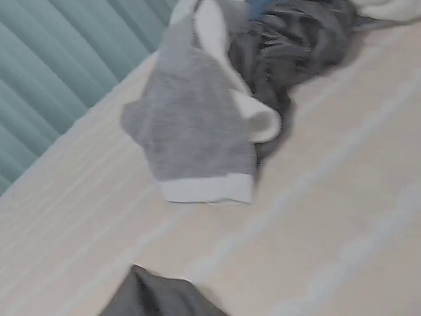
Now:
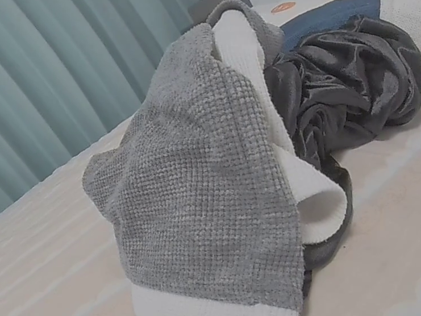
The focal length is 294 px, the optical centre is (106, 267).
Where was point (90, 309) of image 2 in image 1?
[134, 205]
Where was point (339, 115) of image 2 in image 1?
[288, 63]
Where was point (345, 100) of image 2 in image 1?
[289, 53]
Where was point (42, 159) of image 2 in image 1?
[60, 114]
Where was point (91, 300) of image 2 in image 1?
[133, 201]
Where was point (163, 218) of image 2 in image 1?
[175, 137]
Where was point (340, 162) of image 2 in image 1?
[289, 93]
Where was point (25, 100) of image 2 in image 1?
[36, 60]
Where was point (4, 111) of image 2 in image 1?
[18, 73]
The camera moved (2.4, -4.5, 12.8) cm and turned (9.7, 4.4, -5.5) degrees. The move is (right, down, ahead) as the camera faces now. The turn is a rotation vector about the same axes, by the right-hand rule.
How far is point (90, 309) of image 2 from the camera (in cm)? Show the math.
In image 1: (134, 205)
Lens distortion: small
Corrected for the turn = (134, 205) rotated by (-9.7, -4.4, 5.5) degrees = (114, 258)
Disparity in y = 258 − 309 = -51 px
Pixels from centre = 258 − 267 = -9 px
Depth = (focal length × move down − pixels from centre × move ahead) / disparity = (294 × (-4.5) − (-9) × 12.8) / (-51) = (-1323 − (-115.2)) / (-51) = -1207.8 / (-51) = 23.7 cm
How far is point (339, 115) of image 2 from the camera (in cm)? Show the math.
In image 1: (288, 63)
Lens distortion: too large to triangulate
Depth ≈ 16.4 cm
